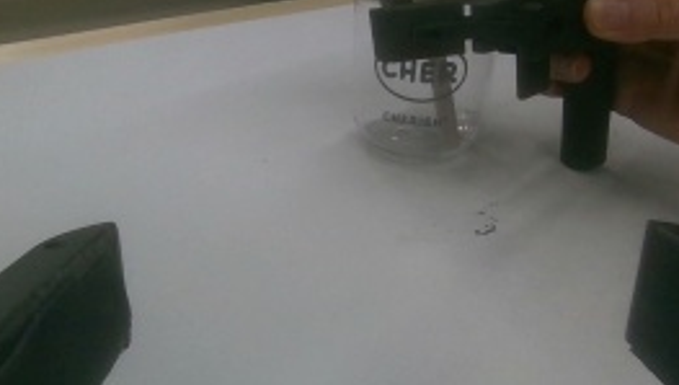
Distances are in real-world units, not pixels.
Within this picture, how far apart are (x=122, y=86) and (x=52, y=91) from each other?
0.040 meters

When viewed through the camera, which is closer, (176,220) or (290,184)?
(176,220)

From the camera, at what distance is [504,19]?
0.227 m

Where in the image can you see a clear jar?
(427, 104)

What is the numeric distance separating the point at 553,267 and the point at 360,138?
13.0 centimetres

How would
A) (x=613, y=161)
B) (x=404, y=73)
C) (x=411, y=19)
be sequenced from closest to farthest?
(x=411, y=19) → (x=404, y=73) → (x=613, y=161)

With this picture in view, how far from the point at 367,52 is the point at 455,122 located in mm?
56

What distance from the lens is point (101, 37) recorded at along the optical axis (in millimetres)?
483

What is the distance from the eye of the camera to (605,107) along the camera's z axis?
28.3 centimetres

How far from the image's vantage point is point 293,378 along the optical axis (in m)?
0.178

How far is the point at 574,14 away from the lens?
8.81 inches

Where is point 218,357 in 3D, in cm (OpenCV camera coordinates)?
(-4.0, 5.4, 18.1)

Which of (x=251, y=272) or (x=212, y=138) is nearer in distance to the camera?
(x=251, y=272)

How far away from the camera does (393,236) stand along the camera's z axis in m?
0.247

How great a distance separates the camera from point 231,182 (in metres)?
0.271

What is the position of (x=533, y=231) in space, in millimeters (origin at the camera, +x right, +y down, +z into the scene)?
(89, 18, 261)

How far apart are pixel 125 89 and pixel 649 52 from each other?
291 mm

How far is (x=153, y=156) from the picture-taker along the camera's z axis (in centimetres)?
28.4
